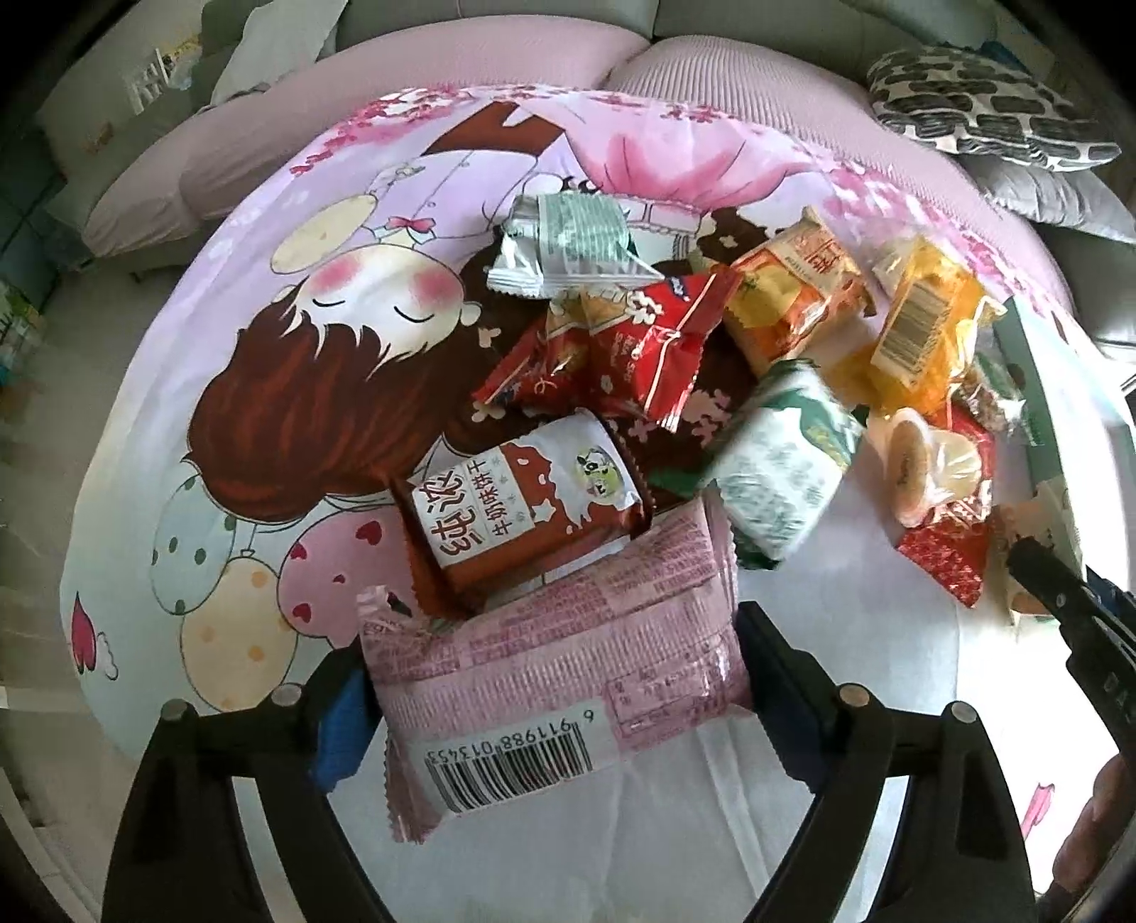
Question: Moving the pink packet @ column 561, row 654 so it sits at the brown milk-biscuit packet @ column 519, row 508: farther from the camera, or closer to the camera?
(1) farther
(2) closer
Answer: (1)

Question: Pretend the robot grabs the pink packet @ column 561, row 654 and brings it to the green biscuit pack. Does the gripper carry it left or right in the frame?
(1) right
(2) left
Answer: (1)

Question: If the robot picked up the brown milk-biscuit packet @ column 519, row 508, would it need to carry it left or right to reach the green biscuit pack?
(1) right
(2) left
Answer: (1)

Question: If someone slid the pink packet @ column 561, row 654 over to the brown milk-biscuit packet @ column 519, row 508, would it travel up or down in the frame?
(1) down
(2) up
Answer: (2)

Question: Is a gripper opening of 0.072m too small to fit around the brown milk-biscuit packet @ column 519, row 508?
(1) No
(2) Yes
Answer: (1)

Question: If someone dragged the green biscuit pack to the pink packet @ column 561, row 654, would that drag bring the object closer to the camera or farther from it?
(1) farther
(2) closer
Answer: (2)

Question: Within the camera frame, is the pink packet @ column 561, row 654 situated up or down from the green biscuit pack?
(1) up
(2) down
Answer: (2)

